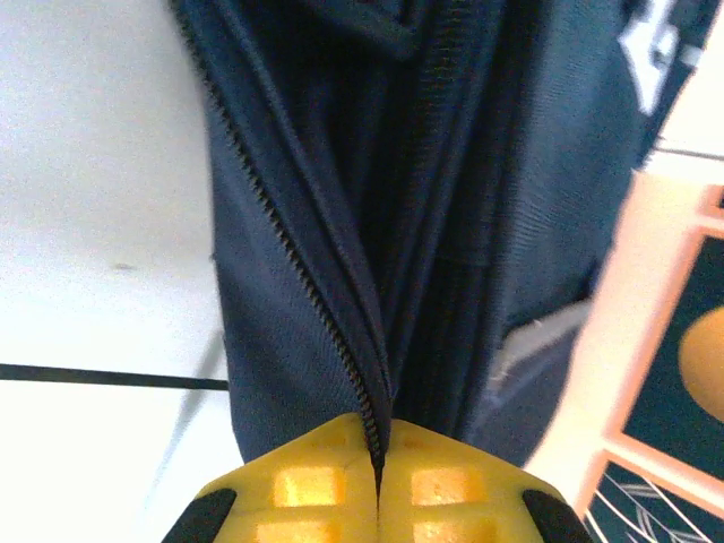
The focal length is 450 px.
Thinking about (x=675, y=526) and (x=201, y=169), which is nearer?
(x=201, y=169)

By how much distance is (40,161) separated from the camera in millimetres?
97

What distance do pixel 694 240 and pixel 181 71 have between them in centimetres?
74.3

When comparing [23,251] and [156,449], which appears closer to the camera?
[23,251]

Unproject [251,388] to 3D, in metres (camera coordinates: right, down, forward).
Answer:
(-0.032, 0.034, 0.134)

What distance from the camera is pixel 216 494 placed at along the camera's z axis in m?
0.061

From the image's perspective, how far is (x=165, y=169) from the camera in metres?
0.119

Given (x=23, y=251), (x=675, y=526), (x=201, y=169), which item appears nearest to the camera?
(x=23, y=251)

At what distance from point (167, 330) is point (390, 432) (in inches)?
3.42

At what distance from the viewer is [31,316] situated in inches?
4.17

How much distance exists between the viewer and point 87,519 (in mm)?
138

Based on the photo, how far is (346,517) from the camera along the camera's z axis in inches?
2.23

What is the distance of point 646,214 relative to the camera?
2.205 ft

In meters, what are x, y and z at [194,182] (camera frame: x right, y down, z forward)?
(-0.047, -0.026, 0.127)

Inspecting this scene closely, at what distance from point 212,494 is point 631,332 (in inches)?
28.45

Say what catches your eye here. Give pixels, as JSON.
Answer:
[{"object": "zip teeth", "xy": [289, 249]}]

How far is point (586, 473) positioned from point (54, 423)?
70.0cm

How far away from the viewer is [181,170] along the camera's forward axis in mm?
123
